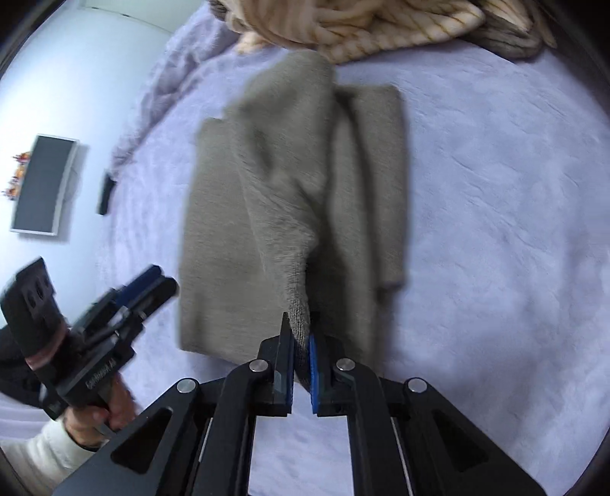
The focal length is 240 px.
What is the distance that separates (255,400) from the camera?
0.062 meters

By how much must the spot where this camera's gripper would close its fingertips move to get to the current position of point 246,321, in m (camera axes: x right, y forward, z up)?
(-0.044, 0.052, -0.013)

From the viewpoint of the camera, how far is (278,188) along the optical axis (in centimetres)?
13.5

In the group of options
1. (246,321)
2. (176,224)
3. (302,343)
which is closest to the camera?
(302,343)

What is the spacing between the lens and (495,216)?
0.363 feet

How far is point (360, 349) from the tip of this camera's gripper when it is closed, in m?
0.040

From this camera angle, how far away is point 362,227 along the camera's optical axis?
136mm

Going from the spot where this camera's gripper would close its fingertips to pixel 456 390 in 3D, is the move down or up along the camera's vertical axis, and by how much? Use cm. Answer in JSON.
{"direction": "down", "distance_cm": 5.0}

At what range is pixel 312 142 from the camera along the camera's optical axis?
13.9 centimetres

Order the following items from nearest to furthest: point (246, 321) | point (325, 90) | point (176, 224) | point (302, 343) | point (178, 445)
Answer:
point (178, 445), point (302, 343), point (325, 90), point (246, 321), point (176, 224)

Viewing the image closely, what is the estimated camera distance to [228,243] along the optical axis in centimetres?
19.5

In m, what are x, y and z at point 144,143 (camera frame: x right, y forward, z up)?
(-0.439, 0.498, 0.331)

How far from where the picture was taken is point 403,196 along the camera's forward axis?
0.144 metres

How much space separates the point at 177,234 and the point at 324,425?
310mm

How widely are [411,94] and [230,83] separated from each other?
297mm

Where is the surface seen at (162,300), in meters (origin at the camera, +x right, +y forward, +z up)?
(-0.117, 0.174, -0.034)

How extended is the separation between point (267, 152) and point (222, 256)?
0.097 meters

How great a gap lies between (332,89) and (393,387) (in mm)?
181

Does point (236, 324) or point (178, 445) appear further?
point (236, 324)

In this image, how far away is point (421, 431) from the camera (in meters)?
0.043

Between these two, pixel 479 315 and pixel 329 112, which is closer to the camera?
pixel 479 315

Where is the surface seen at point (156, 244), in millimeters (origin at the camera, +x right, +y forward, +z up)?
(-255, 365, 29)

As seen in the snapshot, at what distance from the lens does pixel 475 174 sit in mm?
118

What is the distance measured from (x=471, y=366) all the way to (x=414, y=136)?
166mm

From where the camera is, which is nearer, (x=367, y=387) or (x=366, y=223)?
(x=367, y=387)

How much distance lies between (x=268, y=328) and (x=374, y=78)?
0.778ft

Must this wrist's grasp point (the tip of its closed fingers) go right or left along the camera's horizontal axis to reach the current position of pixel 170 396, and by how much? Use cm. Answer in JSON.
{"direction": "left", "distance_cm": 4.1}
